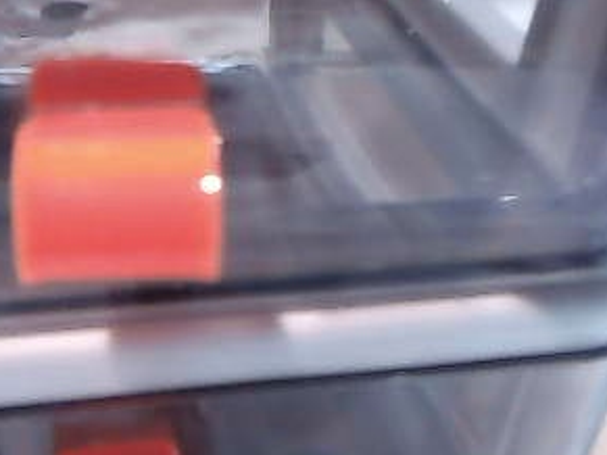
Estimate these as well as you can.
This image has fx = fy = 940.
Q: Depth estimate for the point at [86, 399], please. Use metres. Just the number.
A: 0.094
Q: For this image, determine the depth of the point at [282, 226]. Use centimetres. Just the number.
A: 9.5
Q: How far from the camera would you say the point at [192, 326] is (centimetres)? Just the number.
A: 9.4
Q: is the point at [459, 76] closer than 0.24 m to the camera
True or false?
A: true
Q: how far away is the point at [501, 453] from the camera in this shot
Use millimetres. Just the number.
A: 124
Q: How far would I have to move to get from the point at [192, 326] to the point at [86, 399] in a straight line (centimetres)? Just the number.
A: 1.3
